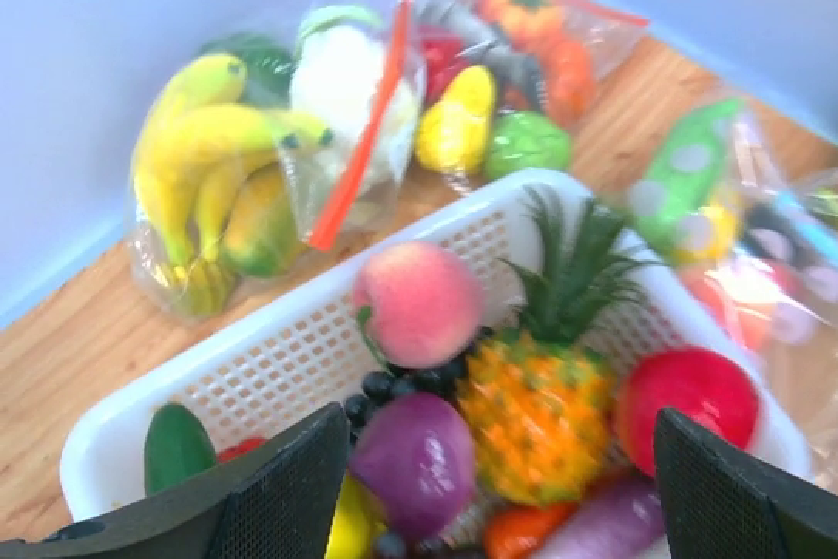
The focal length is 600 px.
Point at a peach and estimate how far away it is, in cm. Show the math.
Position in the image: (423, 294)
Endpoints: (379, 254), (460, 351)
Size in pixels = √((460 - 379)² + (351 - 254)²) = 126 px
Actual size ≈ 7.2 cm
Depth = focal length × actual size / size in pixels = 600 × 7.2 / 126 = 34.3 cm
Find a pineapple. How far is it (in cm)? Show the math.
Position in the image: (536, 389)
Endpoints: (513, 500), (584, 204)
Size in pixels = √((584 - 513)² + (500 - 204)²) = 304 px
Actual size ≈ 18.7 cm
Depth = focal length × actual size / size in pixels = 600 × 18.7 / 304 = 36.9 cm
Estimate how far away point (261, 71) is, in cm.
38.6
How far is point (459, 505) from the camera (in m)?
0.314
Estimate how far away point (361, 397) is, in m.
0.379
